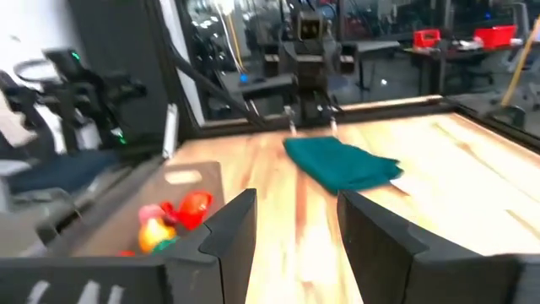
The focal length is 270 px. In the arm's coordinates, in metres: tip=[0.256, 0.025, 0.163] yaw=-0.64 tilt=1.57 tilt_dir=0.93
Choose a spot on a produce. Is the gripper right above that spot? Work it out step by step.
Produce: at (182, 210)
Going straight down, the gripper lands: below the image
Error right in the image ≈ -0.157 m
Error up in the image ≈ 0.227 m
Image right, in the arm's axes = (cos(yaw), sin(yaw)) = (cos(-0.64), sin(-0.64)) = (0.802, -0.597)
Image up, in the arm's axes = (-sin(yaw), cos(yaw)) = (0.597, 0.802)
Move = error right × image right + error up × image up = -0.157 × (0.802, -0.597) + 0.227 × (0.597, 0.802) = (0.010, 0.276) m
Target = tip + move = (0.256, 0.025) + (0.010, 0.276) = (0.266, 0.301) m
Distance to move = √(0.010² + 0.276²) = 0.276 m
Lined up (within 0.02 m)? 0.276 ≥ 0.02, so no
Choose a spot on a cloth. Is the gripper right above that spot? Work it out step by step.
Cloth: at (342, 163)
Going straight down, the gripper lands: below the image
Error right in the image ≈ 0.095 m
Error up in the image ≈ 0.372 m
Image right, in the arm's axes = (cos(yaw), sin(yaw)) = (cos(-0.64), sin(-0.64)) = (0.802, -0.597)
Image up, in the arm's axes = (-sin(yaw), cos(yaw)) = (0.597, 0.802)
Move = error right × image right + error up × image up = 0.095 × (0.802, -0.597) + 0.372 × (0.597, 0.802) = (0.298, 0.242) m
Target = tip + move = (0.256, 0.025) + (0.298, 0.242) = (0.554, 0.267) m
Distance to move = √(0.298² + 0.242²) = 0.384 m
Lined up (within 0.02 m)? 0.384 ≥ 0.02, so no
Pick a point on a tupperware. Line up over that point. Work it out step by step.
Tupperware: at (100, 224)
Going straight down, the gripper lands: below the image
Error right in the image ≈ -0.250 m
Error up in the image ≈ 0.194 m
Image right, in the arm's axes = (cos(yaw), sin(yaw)) = (cos(-0.64), sin(-0.64)) = (0.802, -0.597)
Image up, in the arm's axes = (-sin(yaw), cos(yaw)) = (0.597, 0.802)
Move = error right × image right + error up × image up = -0.250 × (0.802, -0.597) + 0.194 × (0.597, 0.802) = (-0.085, 0.305) m
Target = tip + move = (0.256, 0.025) + (-0.085, 0.305) = (0.171, 0.330) m
Distance to move = √((-0.085)² + 0.305²) = 0.317 m
Already lined up (within 0.02 m)? 0.317 ≥ 0.02, so no
